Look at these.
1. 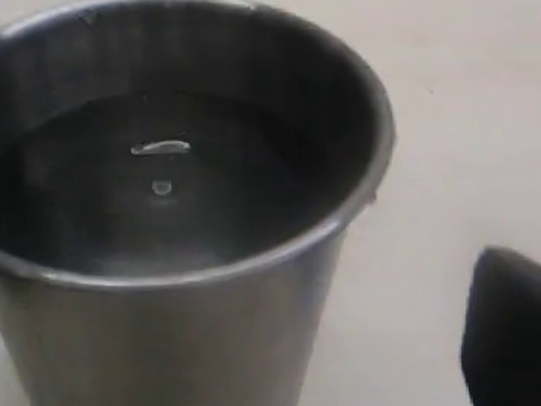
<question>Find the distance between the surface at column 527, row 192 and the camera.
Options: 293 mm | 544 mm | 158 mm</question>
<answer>293 mm</answer>
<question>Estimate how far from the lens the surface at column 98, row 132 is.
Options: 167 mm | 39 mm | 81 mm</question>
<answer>167 mm</answer>
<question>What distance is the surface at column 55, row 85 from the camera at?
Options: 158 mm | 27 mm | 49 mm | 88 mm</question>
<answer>158 mm</answer>
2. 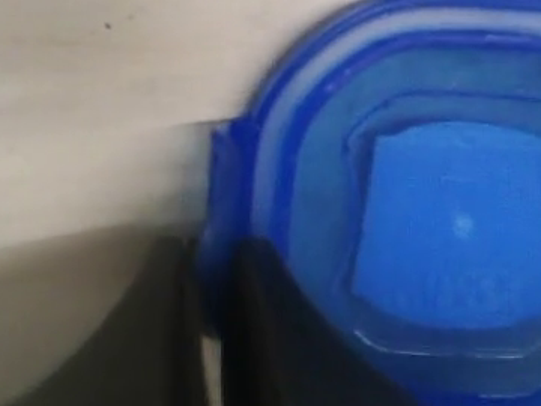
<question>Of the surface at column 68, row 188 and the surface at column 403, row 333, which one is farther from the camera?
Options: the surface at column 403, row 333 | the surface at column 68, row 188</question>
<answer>the surface at column 403, row 333</answer>
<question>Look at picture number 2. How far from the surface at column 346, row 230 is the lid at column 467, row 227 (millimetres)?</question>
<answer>22 mm.</answer>
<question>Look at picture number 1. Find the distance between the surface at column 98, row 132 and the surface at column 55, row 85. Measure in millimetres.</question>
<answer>15 mm.</answer>
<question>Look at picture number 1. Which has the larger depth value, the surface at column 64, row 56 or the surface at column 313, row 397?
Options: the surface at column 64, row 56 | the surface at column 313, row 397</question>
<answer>the surface at column 313, row 397</answer>
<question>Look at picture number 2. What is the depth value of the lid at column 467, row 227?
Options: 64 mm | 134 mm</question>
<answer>134 mm</answer>
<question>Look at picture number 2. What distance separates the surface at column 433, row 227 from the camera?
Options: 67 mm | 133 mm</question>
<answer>133 mm</answer>
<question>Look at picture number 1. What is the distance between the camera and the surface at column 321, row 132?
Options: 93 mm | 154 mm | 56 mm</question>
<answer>154 mm</answer>
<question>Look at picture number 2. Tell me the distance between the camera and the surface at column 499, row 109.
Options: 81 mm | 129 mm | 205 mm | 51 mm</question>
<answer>129 mm</answer>
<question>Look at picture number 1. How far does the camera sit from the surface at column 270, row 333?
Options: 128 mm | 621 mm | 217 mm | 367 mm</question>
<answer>128 mm</answer>
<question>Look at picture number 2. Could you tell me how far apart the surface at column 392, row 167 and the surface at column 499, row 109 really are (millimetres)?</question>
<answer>21 mm.</answer>
